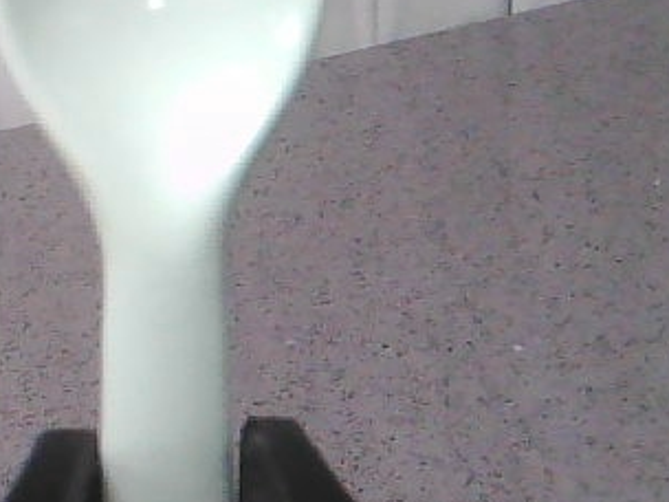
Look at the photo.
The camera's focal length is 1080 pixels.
Query: What's the depth of the point at column 271, row 408 in this frame? Give it in inches.
Result: 21 inches
Query: What is the depth value of the pale mint-green spoon located at column 155, row 7? Give it in inches.
Result: 5 inches
Query: depth of the point at column 507, row 467 relative to the point at column 188, row 238, how much more
Give it in inches.
Result: 15 inches
